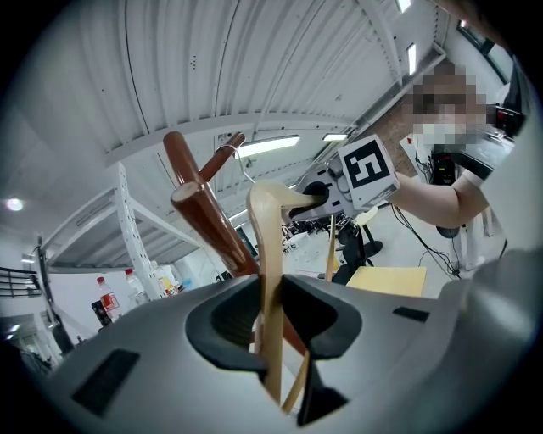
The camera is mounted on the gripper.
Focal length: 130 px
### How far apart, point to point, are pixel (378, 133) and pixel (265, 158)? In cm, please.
406.2

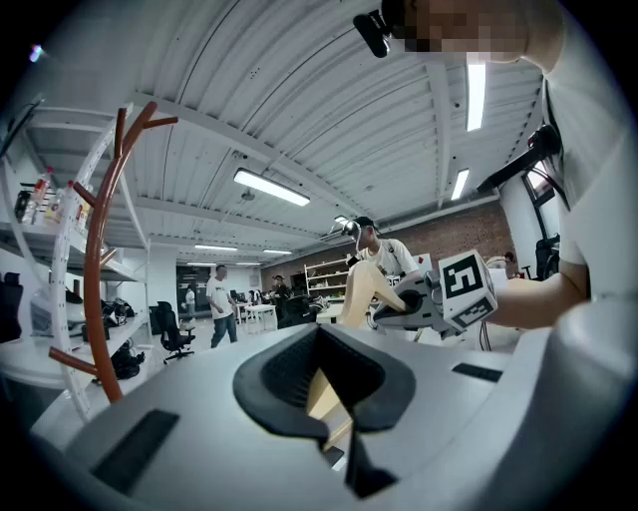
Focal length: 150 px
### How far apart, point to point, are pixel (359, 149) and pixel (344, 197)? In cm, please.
119.4

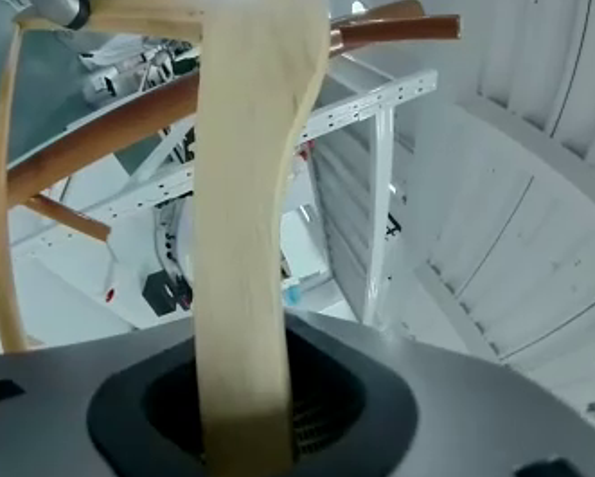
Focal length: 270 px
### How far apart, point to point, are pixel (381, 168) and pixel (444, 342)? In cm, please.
342.0

